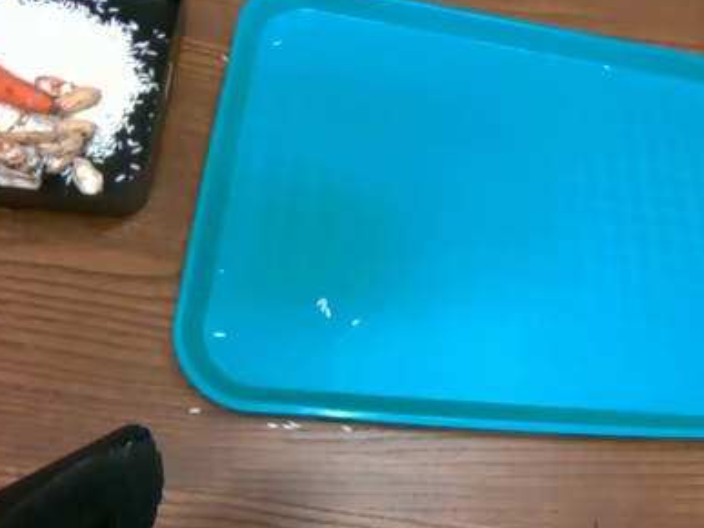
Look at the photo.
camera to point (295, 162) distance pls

Estimated at 39.0 cm.

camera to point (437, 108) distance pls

Estimated at 41.5 cm.

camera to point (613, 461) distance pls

Estimated at 33.9 cm.

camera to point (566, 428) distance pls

Estimated at 32.9 cm.

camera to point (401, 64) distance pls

Estimated at 42.6 cm.

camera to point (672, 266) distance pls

Estimated at 38.6 cm.

